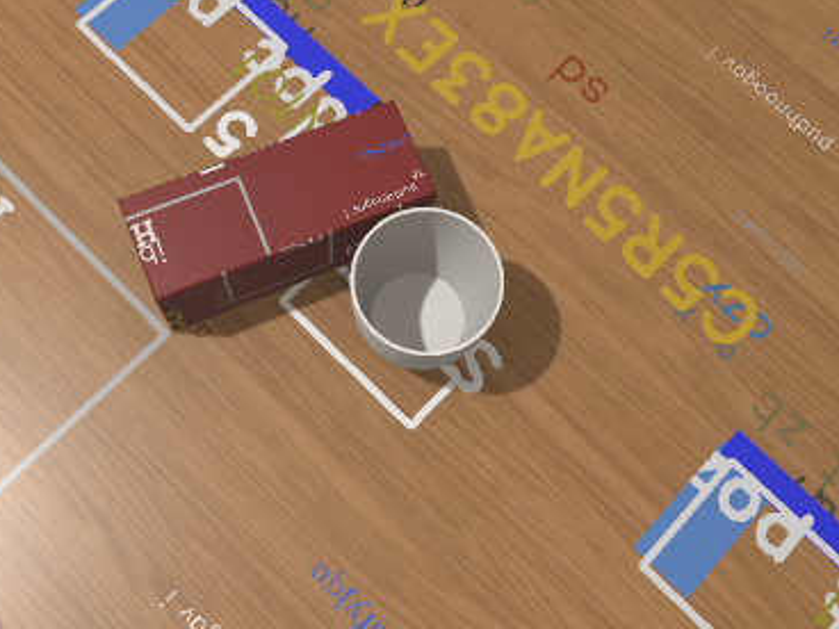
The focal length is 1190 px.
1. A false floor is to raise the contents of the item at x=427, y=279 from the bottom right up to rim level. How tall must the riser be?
5.2 cm
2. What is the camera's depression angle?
75°
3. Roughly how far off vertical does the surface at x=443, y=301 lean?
89°
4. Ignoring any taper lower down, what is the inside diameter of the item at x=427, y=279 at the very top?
4.9 cm
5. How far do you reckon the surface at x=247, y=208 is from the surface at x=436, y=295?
8.2 cm
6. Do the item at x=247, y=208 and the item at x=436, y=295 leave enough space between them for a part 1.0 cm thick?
no
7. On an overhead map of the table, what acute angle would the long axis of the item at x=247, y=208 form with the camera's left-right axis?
23°
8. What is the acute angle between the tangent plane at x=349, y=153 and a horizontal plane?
0°
